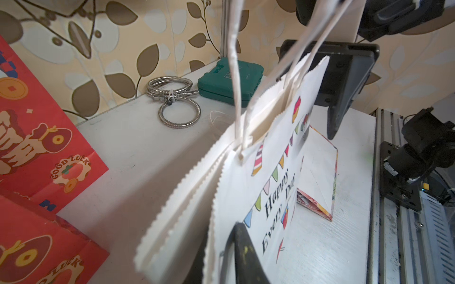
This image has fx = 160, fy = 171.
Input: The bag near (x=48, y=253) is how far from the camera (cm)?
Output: Around 17.3 cm.
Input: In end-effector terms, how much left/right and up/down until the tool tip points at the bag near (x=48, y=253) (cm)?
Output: Left: 19.5 cm / down: 9.2 cm.
